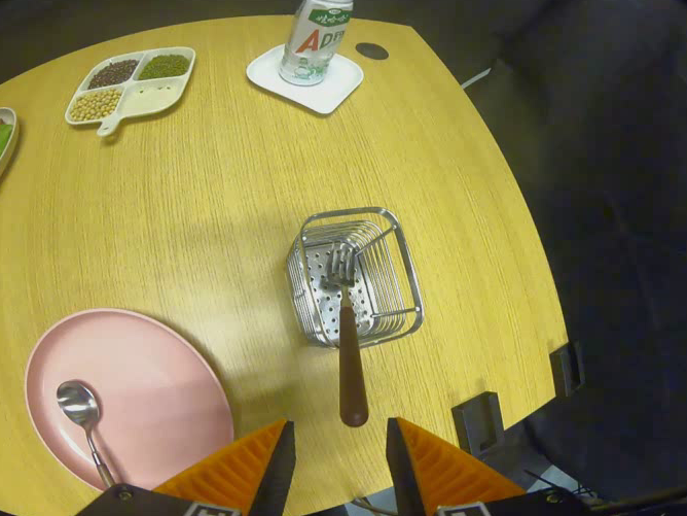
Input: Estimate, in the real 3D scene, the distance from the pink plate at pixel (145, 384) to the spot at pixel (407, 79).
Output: 589 millimeters
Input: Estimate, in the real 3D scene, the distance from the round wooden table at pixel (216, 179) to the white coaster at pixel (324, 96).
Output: 199 millimeters
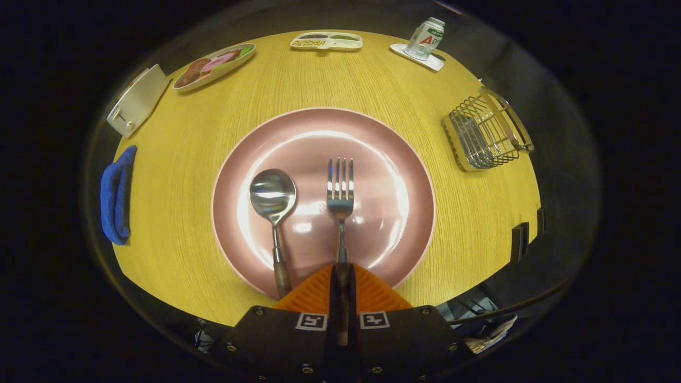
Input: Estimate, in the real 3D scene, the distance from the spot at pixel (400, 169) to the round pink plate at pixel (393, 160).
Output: 12 millimeters
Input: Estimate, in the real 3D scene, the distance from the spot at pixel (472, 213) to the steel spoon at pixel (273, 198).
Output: 233 millimeters
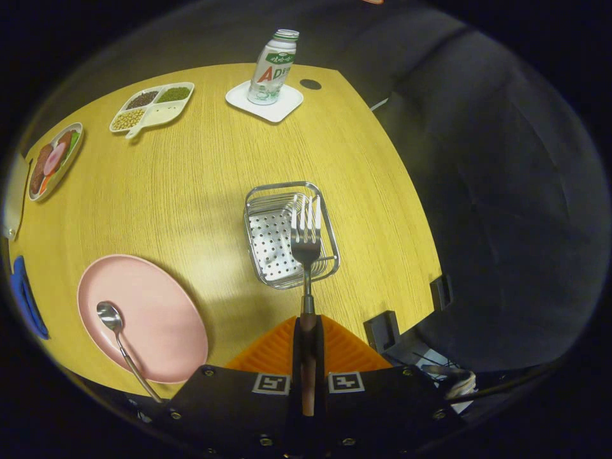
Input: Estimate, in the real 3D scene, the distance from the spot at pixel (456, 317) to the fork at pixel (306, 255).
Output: 1084 millimeters
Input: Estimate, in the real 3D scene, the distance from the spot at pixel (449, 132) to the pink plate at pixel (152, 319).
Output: 868 millimeters
